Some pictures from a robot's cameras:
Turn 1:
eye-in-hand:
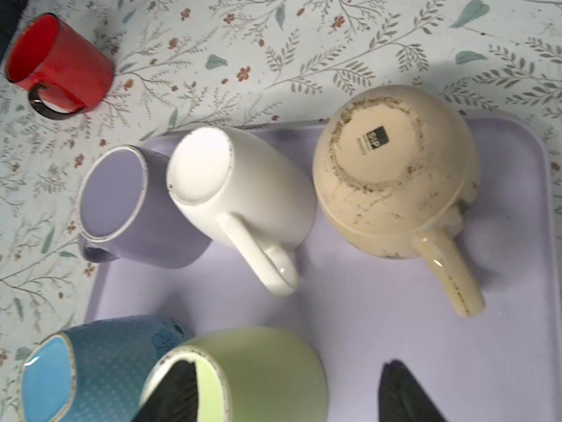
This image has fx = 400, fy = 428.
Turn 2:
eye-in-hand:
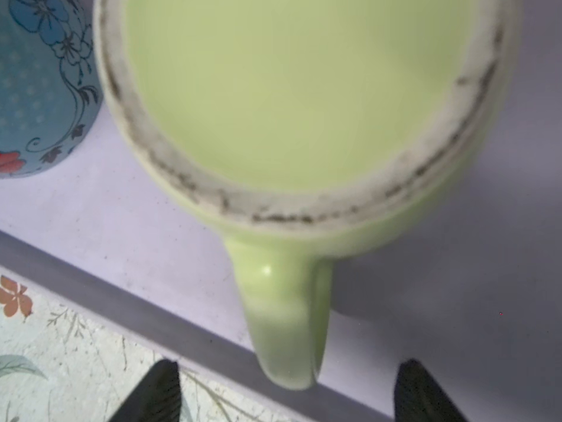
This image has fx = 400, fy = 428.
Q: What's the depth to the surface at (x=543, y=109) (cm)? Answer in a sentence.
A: The camera is separated from the surface at (x=543, y=109) by 13.9 cm.
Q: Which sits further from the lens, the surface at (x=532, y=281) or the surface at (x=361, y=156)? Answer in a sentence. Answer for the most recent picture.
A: Of the surface at (x=361, y=156) and the surface at (x=532, y=281), the one farther from the camera is the surface at (x=532, y=281).
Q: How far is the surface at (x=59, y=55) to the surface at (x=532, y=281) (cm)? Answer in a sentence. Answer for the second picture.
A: The distance of the surface at (x=59, y=55) from the surface at (x=532, y=281) is about 18.6 cm.
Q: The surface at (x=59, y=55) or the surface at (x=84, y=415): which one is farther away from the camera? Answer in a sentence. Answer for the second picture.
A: Of the surface at (x=59, y=55) and the surface at (x=84, y=415), the more remote from the camera is the surface at (x=84, y=415).
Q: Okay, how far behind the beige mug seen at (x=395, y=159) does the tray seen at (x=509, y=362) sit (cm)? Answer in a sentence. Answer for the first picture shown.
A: Compared with the beige mug seen at (x=395, y=159), the tray seen at (x=509, y=362) is farther from the lens by 3.2 cm.
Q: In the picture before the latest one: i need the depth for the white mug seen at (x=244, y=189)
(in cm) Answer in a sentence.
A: The camera is separated from the white mug seen at (x=244, y=189) by 25.2 cm.
